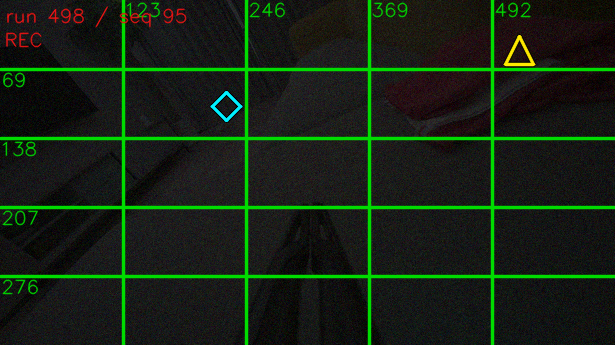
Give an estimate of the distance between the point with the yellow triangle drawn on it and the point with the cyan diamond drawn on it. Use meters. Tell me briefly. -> About 4.02 m, straight-line.
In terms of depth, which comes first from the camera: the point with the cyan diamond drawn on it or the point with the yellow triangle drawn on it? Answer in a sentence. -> The closer one is the point with the yellow triangle drawn on it.
